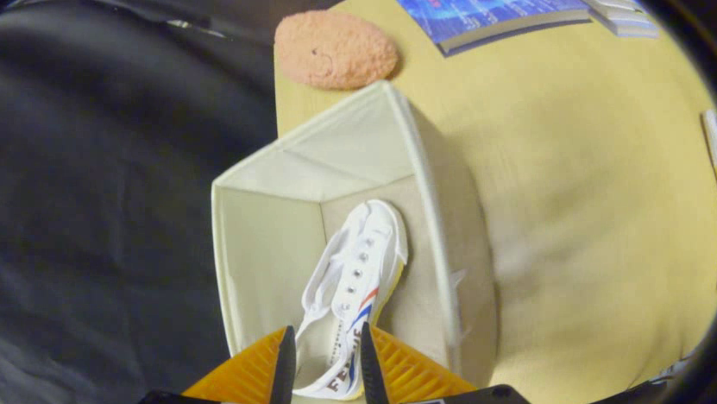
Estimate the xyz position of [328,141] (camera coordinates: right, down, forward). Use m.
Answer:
(-0.021, -0.051, 0.199)

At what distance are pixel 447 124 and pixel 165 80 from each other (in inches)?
22.02

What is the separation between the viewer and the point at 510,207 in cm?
25.7

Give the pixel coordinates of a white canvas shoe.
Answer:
(359, 266)

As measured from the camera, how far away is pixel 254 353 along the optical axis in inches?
4.11

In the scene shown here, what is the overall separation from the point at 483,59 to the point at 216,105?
54.6cm

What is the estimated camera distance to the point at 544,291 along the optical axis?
0.222 metres

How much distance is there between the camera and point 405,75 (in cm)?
34.2

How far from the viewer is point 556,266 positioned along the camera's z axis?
0.724ft

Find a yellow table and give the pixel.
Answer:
(592,205)

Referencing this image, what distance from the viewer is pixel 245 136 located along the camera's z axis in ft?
2.004

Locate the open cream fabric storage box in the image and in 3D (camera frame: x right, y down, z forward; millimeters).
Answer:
[430,188], at (34, -8, 131)

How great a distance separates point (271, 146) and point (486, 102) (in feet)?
0.794

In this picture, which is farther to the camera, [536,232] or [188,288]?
[188,288]

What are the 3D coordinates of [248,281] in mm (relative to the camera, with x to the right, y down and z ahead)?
(-102, 85, 242)

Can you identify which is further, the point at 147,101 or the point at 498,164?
the point at 147,101

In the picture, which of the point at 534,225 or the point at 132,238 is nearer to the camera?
the point at 534,225

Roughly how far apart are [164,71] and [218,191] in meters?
0.464

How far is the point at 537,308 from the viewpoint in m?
0.222

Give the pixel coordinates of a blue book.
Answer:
(488,3)

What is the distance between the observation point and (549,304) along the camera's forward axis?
216 millimetres
